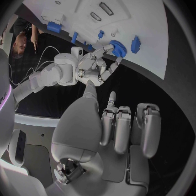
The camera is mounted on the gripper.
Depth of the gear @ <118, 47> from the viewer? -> 15.4 centimetres.
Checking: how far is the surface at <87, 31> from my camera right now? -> 16.8 centimetres.
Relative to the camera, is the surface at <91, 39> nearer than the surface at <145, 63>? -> No.
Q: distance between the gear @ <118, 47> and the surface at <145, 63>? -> 9.1 centimetres.
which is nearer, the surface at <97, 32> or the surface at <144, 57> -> The surface at <144, 57>.
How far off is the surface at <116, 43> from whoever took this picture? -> 14.5 centimetres.
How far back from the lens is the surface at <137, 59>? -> 16.4 centimetres.
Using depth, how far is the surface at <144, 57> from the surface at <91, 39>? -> 18.6 centimetres.
